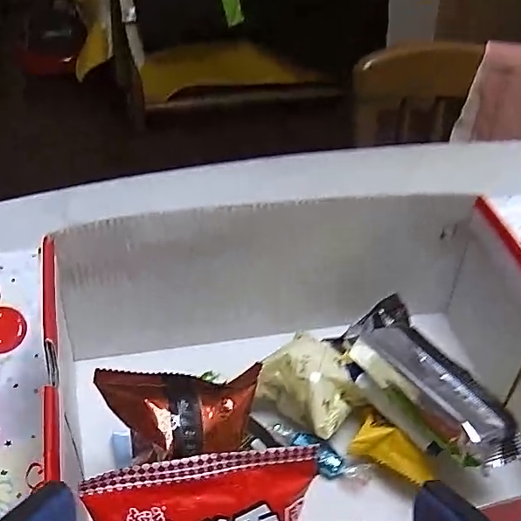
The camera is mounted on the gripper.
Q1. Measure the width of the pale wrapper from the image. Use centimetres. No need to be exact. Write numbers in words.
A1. Six centimetres.

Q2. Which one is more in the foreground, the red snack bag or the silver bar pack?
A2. The red snack bag.

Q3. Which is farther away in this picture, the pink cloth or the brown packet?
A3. The pink cloth.

